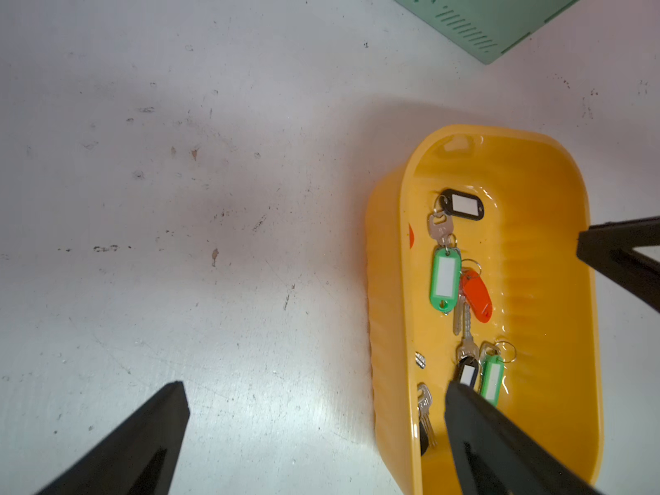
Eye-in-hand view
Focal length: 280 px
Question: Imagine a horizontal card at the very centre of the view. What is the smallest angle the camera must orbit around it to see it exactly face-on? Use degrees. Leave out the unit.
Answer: 22

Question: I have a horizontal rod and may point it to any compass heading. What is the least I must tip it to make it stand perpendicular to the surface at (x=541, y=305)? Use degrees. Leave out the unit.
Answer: 7

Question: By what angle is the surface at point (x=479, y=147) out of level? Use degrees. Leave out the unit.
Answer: 83

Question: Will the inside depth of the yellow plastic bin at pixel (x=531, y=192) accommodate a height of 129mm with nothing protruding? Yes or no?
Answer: No.

